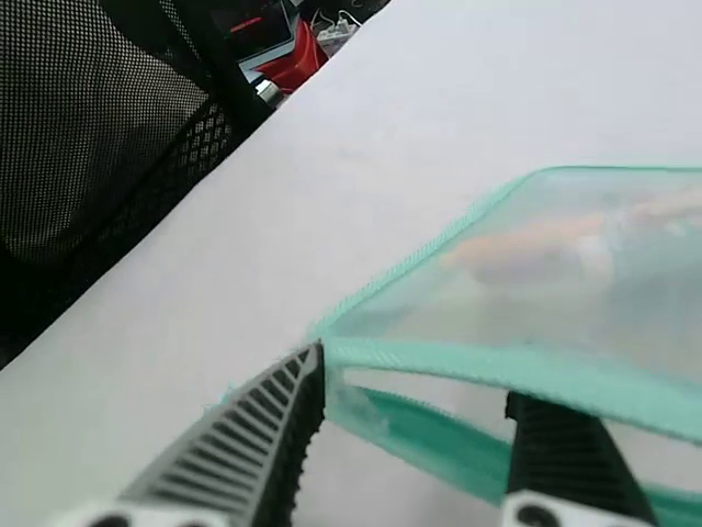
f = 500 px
**Question:** Okay, how far behind point (x=544, y=470) does point (x=574, y=312) sit? Tell me briefly.
**Answer:** Approximately 0.113 m.

**Question:** Depth estimate for point (x=373, y=309), please. Tell me briefly.
**Answer:** 0.208 m.

**Question:** distance point (x=542, y=247) and point (x=608, y=331)
Tell me briefly.
**Answer:** About 0.039 m, straight-line.

**Question:** Tell me the distance between the camera and point (x=212, y=385). Answer in a sentence.
**Answer:** It's roughly 0.262 m from the lens.

**Question:** What is the Euclidean distance between point (x=212, y=385) and point (x=373, y=309)? Tell me briefly.
**Answer:** Estimated: 0.108 m.

